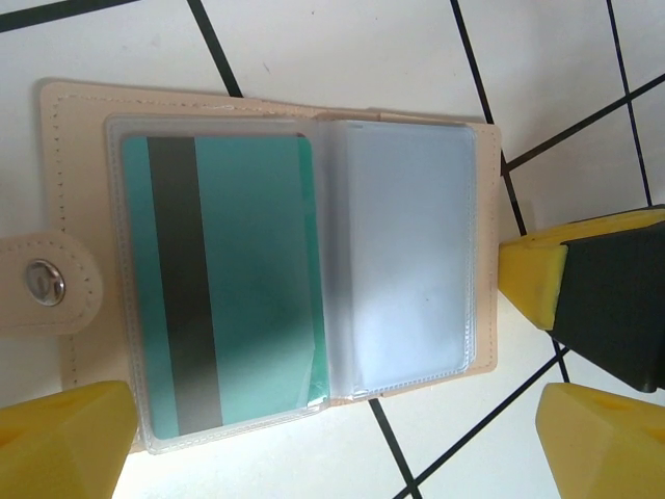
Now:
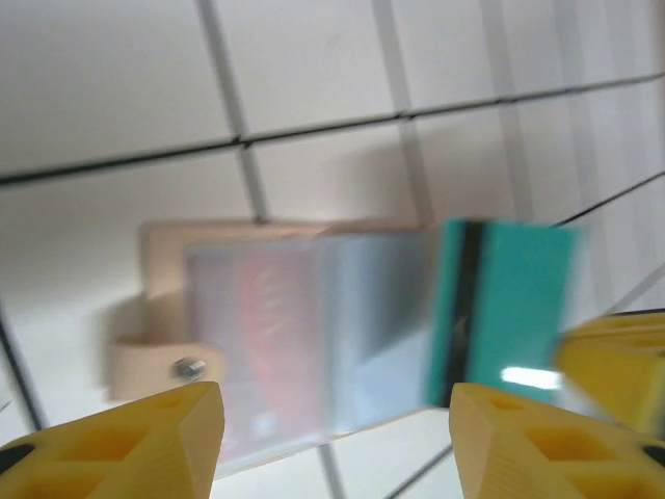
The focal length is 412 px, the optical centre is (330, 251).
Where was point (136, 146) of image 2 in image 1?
out of view
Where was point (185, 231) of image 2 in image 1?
[122, 119]
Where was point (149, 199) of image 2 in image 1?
[58, 76]
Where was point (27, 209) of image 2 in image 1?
out of view
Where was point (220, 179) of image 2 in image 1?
[162, 39]
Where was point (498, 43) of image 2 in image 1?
out of view
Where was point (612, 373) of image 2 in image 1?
out of view
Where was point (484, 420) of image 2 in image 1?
on the gripper
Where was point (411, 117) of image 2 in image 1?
out of view
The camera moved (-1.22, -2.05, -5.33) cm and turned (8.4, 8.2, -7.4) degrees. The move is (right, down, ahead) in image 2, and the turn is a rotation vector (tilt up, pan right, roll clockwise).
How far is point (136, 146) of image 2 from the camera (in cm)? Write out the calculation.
In image 1: out of view, so can't triangulate
Depth ≈ 15.4 cm
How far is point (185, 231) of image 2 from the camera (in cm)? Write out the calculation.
In image 1: (122, 119)
Lens distortion: small
With the camera's turn undone = (122, 119) rotated by (-8.4, -8.2, 7.4) degrees = (69, 145)
Disparity in x = 69 - 185 = -116 px
Pixels from centre = 69 - 330 = -261 px
Depth = (focal length · move right - pixels from centre · move ahead) / disparity = (412 · (-1.22) - (-261) · (-5.33)) / (-116) = (-502.64 - 1391.13) / (-116) = -1893.77 / (-116) = 16.3 cm
